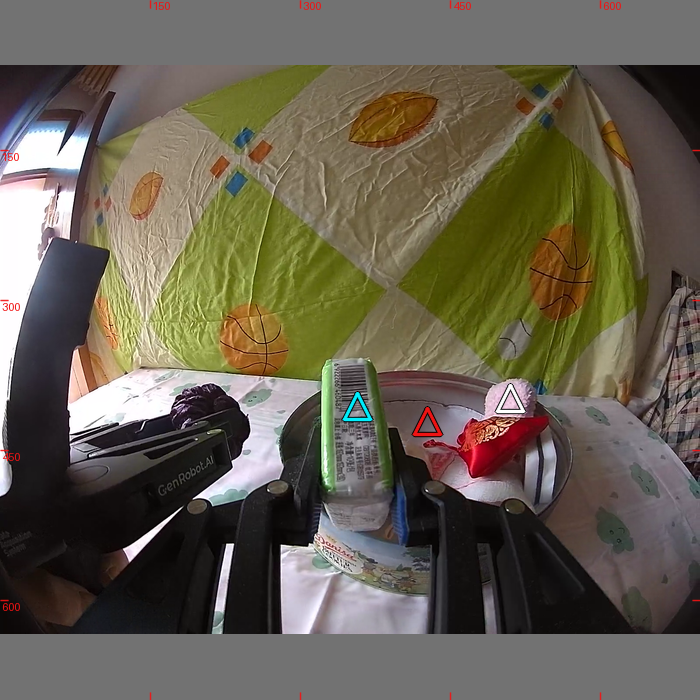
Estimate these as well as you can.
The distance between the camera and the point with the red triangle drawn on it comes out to 33.8 centimetres.
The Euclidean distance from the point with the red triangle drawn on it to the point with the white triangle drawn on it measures 11.8 centimetres.
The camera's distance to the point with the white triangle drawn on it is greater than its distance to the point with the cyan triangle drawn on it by 14.5 centimetres.
